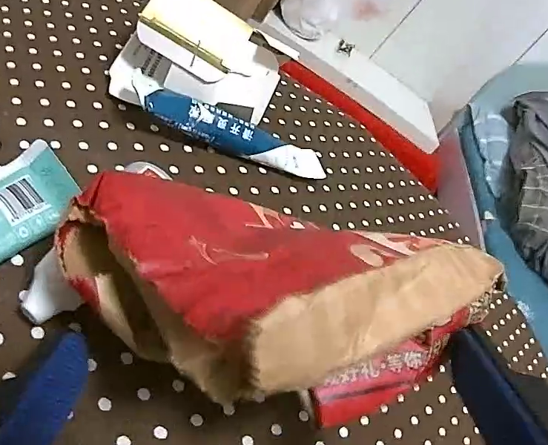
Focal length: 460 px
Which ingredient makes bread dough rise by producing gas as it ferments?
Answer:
Yeast
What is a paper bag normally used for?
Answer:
It is used for holding and carrying things such as food or shopping.
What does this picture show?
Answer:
A crumpled red and brown paper bag lies on a dark surface with white polka dots, among boxes, packets and other small items.
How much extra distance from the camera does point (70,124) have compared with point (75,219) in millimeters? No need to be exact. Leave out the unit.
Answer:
59
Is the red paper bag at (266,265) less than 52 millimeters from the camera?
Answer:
no
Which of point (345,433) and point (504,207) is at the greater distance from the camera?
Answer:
point (504,207)
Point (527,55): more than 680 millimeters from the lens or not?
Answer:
yes
